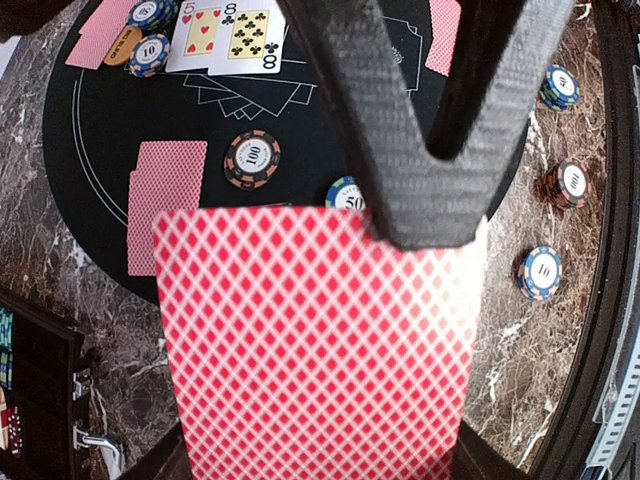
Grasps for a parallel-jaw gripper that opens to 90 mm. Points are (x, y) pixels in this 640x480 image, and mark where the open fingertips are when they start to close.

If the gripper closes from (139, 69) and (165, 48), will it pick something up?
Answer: No

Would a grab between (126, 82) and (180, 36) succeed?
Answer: Yes

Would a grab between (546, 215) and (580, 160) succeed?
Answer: Yes

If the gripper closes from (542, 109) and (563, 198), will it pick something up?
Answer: No

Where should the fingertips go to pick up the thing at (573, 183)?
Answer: [[551, 151], [572, 220]]

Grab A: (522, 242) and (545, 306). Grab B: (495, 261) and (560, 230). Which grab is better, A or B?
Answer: A

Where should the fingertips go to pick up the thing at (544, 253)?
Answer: [[532, 314], [539, 235]]

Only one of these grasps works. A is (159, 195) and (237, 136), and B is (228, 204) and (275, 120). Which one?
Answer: B

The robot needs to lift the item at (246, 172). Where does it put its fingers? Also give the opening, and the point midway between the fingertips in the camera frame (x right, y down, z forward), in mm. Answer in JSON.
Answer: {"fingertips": [[219, 189], [289, 136]], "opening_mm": 67, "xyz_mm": [-43, -60, 254]}

